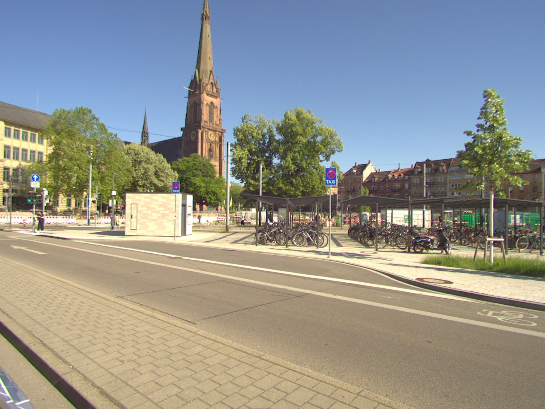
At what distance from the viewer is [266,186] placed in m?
59.3

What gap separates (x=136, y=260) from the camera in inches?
454

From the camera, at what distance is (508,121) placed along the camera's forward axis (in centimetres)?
1150

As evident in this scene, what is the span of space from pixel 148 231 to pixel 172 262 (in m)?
12.2

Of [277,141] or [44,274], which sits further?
[277,141]

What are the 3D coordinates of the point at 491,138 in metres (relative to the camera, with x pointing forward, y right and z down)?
(11.30, 7.17, -2.09)

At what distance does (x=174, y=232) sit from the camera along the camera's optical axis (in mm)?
21881

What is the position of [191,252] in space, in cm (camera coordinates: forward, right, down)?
(1414, -339, 194)

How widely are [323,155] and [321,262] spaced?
51.9 m

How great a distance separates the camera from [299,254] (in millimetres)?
13507

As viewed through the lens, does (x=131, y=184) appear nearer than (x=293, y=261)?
No

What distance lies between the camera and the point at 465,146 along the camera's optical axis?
41.8 feet

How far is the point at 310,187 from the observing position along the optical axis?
189 feet

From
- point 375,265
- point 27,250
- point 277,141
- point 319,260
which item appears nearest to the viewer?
point 375,265

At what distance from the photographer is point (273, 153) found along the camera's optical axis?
66.2m

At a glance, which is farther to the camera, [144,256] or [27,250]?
[27,250]

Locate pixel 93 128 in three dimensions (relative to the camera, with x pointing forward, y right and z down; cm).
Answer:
(6500, -3476, -1429)

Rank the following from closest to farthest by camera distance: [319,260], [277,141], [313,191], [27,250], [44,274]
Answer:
[44,274] < [319,260] < [27,250] < [313,191] < [277,141]

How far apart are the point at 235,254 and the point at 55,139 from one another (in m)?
66.3

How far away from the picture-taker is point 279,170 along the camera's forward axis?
5804cm

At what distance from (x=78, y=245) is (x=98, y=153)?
50.0 meters

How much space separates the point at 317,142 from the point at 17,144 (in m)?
62.0

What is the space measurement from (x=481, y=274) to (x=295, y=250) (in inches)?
308
